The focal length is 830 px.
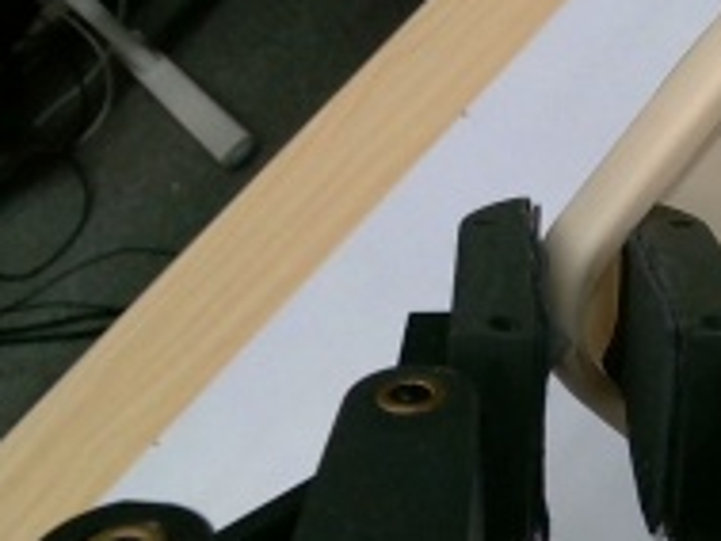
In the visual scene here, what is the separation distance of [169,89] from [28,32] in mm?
371

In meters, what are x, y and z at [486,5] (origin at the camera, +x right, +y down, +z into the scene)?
(0.068, -0.141, 0.437)

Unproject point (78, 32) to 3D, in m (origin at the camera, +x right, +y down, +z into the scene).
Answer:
(-0.546, -0.476, 1.789)

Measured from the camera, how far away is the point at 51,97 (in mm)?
1766

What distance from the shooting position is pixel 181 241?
56.57 inches

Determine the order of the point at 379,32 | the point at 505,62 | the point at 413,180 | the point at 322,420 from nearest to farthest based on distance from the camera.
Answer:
the point at 322,420 → the point at 413,180 → the point at 505,62 → the point at 379,32

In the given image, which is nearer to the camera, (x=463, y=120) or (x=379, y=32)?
(x=463, y=120)

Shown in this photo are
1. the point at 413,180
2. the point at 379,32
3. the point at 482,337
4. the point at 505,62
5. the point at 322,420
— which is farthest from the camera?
the point at 379,32

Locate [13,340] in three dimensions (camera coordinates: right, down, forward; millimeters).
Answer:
(-563, 118, 1516)

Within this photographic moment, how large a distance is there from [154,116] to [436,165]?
1.33 meters

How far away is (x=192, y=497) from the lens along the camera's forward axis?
1.171ft

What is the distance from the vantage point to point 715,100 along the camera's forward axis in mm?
101

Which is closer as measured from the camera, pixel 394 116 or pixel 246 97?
pixel 394 116

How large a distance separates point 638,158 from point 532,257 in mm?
20

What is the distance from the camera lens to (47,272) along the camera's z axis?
155.8cm

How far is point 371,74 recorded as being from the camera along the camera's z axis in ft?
1.49

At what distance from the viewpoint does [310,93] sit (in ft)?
4.68

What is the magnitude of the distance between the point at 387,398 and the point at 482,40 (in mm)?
377

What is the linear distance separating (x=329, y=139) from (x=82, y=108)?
1.41 meters

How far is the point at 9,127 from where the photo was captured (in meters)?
1.62

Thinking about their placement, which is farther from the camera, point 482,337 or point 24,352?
point 24,352

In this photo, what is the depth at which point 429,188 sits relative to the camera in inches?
14.61
